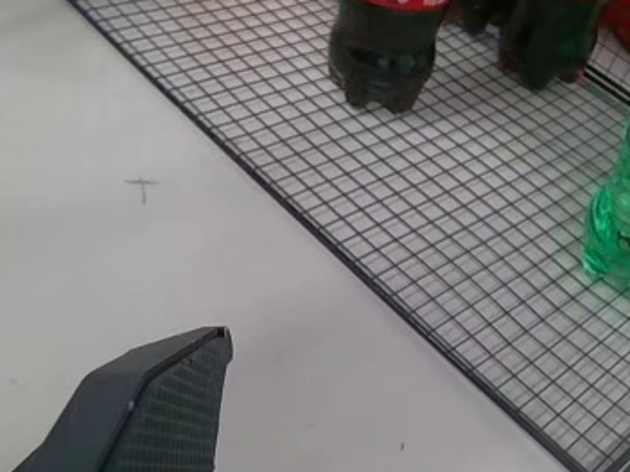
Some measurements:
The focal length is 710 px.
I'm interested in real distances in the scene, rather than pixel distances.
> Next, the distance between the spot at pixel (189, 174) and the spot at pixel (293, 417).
Straight line: 14.6 centimeters.
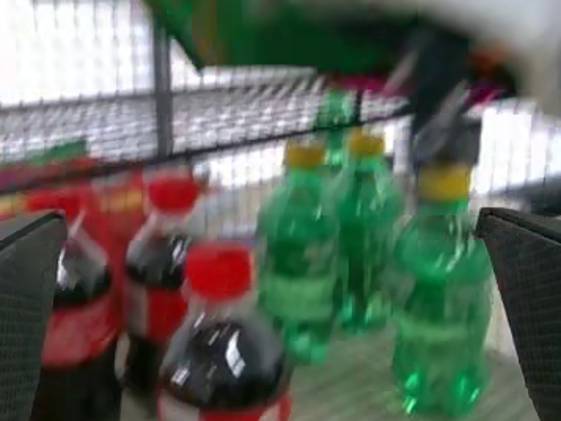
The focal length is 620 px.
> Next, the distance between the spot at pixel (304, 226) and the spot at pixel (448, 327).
Straight line: 11.6 centimeters.
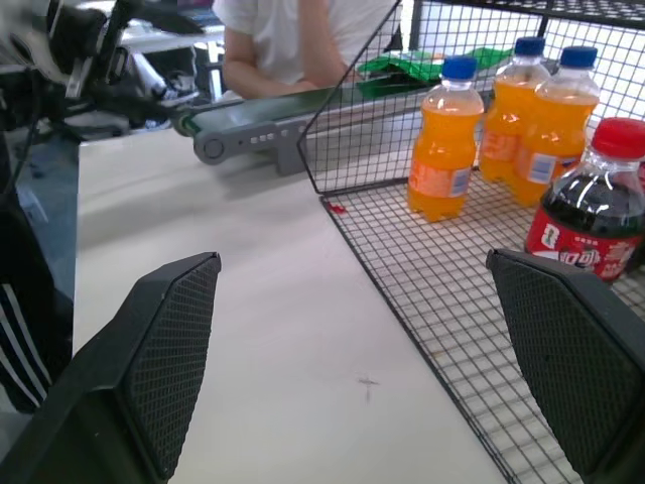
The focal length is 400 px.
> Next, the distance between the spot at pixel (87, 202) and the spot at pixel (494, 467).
Straight line: 49.4 centimeters.
